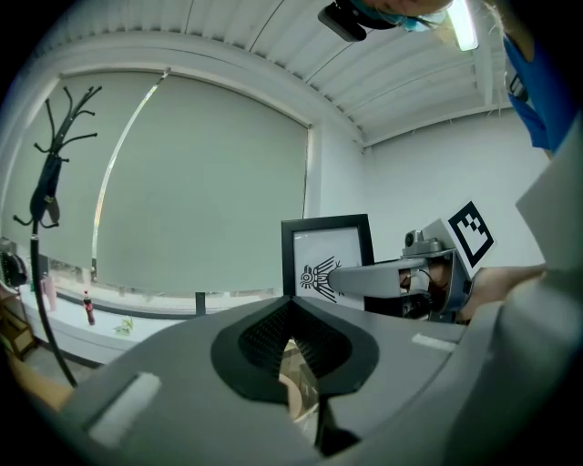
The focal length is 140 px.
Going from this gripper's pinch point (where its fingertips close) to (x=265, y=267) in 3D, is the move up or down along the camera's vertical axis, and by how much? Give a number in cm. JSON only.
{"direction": "down", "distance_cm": 29.6}

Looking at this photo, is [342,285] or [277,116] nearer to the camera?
[342,285]

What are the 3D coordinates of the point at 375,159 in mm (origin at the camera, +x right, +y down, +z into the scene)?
(1430, -1197, 1974)

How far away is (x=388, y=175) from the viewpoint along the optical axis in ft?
5.968

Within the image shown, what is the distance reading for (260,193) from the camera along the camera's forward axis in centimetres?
124.9

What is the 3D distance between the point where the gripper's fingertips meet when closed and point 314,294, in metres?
0.050

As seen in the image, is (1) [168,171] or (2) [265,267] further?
(2) [265,267]

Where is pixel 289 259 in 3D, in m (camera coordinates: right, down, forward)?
(-0.003, 0.036, 0.164)

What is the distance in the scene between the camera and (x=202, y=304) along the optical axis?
0.936 m

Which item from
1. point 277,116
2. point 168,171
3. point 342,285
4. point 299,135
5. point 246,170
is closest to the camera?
point 342,285

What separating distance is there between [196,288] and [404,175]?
2.829 metres

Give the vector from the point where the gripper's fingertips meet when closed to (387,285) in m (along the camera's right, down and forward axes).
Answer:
(0.079, -0.003, -0.006)

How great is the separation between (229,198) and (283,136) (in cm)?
99.2

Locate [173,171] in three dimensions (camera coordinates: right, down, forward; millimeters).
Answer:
(-912, -453, 821)

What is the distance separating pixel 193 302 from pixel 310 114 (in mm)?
2540

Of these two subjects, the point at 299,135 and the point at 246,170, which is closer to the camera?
the point at 246,170

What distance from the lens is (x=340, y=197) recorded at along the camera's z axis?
1.597m

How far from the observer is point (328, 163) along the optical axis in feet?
4.920

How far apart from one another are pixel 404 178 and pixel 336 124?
1.292 m

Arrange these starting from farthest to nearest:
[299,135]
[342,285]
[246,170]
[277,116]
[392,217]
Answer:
1. [392,217]
2. [299,135]
3. [277,116]
4. [246,170]
5. [342,285]

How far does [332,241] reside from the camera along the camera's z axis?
0.522ft

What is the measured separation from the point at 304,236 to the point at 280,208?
1.230 metres

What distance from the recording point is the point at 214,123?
3.225 feet

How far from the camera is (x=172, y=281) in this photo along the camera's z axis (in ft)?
2.611

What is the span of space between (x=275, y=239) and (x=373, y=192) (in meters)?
1.767

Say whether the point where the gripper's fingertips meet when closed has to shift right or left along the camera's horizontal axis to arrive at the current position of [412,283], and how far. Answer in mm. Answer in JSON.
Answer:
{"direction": "right", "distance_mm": 104}

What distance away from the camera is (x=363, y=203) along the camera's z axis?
6.443 feet
